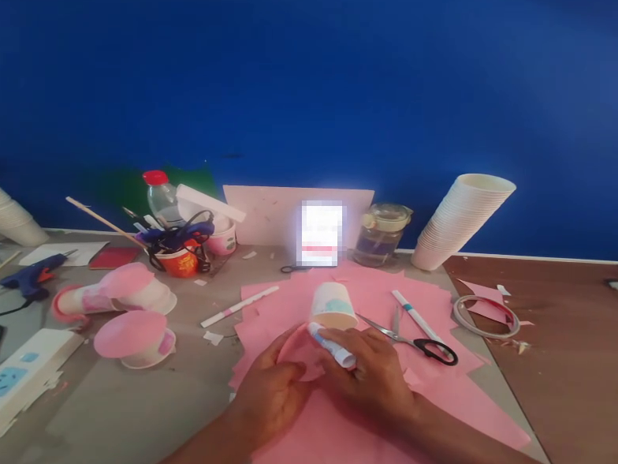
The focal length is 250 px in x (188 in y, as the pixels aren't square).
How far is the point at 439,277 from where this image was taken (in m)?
0.48

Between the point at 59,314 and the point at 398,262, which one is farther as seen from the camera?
the point at 398,262

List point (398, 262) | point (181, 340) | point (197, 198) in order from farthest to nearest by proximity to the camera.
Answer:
point (398, 262) > point (197, 198) > point (181, 340)

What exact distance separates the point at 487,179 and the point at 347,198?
0.628 feet

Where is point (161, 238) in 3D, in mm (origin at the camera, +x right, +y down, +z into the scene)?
(-225, 12, 369)

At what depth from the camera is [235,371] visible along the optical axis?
31.5cm

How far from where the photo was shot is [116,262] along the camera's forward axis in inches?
18.95

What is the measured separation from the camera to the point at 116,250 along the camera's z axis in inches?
20.08

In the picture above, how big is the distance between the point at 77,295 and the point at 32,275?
182 mm

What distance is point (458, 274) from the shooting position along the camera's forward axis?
48.9 centimetres

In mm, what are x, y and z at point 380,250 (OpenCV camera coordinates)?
(126, 43, 454)

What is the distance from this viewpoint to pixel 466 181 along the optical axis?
1.189ft

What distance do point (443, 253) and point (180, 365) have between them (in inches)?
18.40

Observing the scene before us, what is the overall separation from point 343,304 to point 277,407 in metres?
0.16

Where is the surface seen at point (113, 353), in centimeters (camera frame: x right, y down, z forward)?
(-22.0, 18.3, 26.8)

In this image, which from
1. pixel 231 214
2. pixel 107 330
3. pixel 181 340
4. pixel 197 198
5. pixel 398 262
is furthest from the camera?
pixel 398 262

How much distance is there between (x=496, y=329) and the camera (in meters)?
0.39

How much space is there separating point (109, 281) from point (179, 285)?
4.92 inches

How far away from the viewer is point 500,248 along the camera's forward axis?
116.4 cm

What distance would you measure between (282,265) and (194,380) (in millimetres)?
262

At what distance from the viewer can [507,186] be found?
1.151 feet
